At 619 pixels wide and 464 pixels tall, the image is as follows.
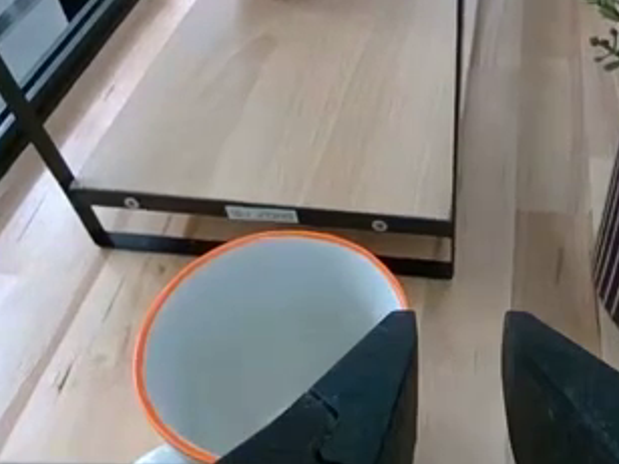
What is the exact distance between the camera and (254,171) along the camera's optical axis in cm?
34.8

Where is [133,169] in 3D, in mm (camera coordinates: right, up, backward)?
(-91, 33, -362)

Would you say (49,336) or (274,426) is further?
(49,336)

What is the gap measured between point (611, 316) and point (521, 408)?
249 millimetres

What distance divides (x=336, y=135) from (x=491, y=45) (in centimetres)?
19.0

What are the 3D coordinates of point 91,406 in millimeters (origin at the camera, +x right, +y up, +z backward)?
(-100, -82, -323)

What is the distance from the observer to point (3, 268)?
39.2 cm

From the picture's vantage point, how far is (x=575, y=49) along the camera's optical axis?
1.503ft

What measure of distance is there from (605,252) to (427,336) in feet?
0.32

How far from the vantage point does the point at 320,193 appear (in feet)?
1.08

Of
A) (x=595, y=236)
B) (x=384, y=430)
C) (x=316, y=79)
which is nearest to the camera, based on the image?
(x=384, y=430)

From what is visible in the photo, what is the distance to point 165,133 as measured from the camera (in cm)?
37.8

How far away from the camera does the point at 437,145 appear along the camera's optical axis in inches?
13.51

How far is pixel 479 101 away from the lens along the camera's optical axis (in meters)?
0.43

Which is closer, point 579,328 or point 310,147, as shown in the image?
point 579,328

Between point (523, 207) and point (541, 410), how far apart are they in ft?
1.00

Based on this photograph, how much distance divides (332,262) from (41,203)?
258mm

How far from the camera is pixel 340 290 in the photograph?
9.31 inches

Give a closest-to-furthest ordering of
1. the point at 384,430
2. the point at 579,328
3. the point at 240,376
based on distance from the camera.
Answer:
the point at 384,430
the point at 240,376
the point at 579,328

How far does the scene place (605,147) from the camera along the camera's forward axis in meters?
0.39

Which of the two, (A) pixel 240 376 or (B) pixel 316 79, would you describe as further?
(B) pixel 316 79

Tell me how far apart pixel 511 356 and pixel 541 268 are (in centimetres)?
26.3

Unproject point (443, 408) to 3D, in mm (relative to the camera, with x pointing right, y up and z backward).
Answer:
(61, -81, -292)
